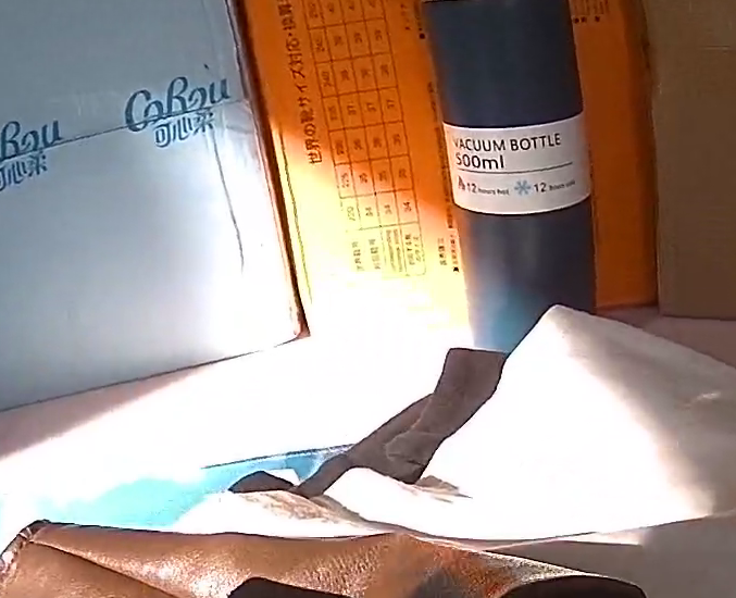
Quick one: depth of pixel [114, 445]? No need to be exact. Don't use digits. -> Three hundred sixty-eight millimetres
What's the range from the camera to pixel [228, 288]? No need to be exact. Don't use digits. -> Four hundred thirty-one millimetres
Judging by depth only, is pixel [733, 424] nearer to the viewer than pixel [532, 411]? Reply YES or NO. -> YES
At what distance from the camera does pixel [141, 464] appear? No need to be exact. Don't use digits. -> Three hundred forty-six millimetres
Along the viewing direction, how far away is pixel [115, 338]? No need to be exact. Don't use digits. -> Four hundred twenty-two millimetres
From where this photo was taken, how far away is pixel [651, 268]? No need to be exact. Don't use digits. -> Four hundred fourteen millimetres
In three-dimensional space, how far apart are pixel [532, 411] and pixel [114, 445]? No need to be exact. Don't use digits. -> One hundred ninety-seven millimetres
